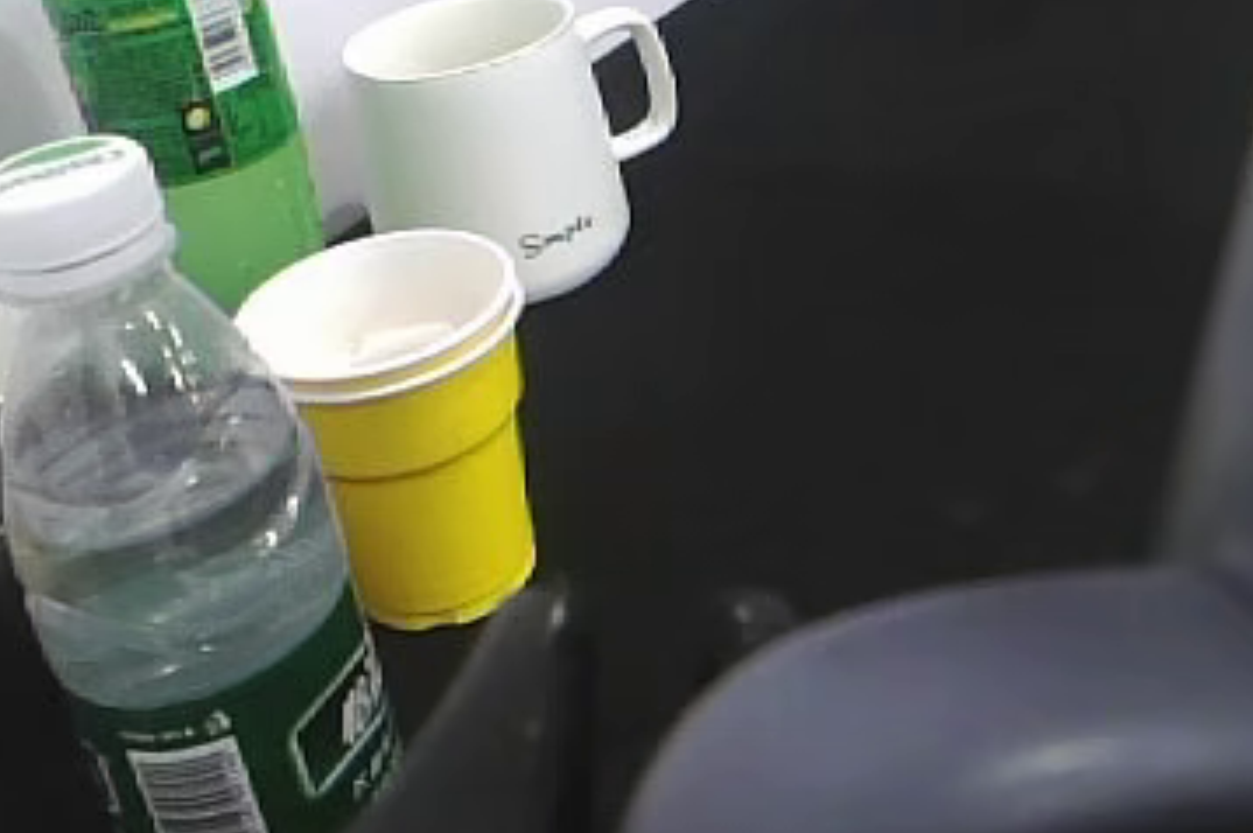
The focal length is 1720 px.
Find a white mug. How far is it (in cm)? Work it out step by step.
Location: (481, 120)
Edge pixels: (349, 52), (618, 170)
Apparent size = sqrt((618 - 349)^2 + (170 - 52)^2) = 294 px
Actual size ≈ 10.5 cm
Distance from the camera = focal length * actual size / apparent size = 1720 * 10.5 / 294 = 61.4 cm
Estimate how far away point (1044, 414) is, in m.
0.472
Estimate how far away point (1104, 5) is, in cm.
73.9
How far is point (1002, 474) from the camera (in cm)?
45.2
